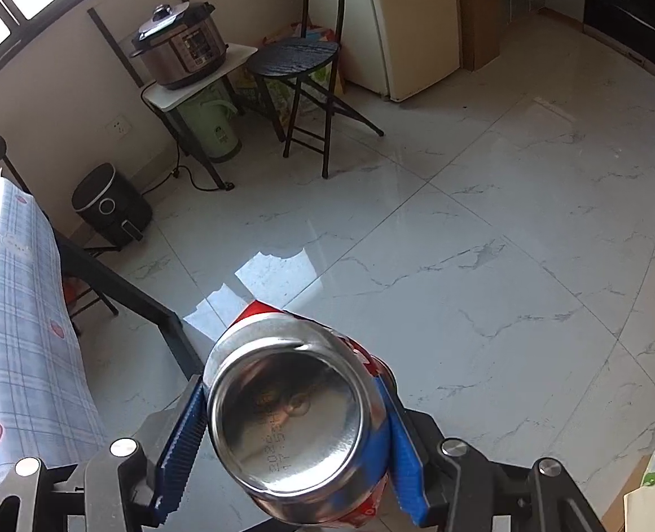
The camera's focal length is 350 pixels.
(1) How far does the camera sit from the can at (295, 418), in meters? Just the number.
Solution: 0.09
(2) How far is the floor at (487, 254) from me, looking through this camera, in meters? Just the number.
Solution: 0.95
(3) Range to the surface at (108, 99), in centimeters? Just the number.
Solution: 108
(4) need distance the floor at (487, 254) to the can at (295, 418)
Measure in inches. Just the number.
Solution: 39
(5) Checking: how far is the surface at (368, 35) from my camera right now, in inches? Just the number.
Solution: 44
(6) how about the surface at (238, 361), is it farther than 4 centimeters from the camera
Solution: Yes
